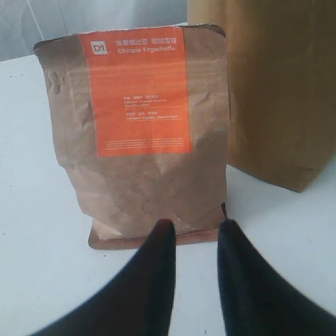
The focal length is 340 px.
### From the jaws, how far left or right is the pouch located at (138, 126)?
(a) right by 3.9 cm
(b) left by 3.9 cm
b

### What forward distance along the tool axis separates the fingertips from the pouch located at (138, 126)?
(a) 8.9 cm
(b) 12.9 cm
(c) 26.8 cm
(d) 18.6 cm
b

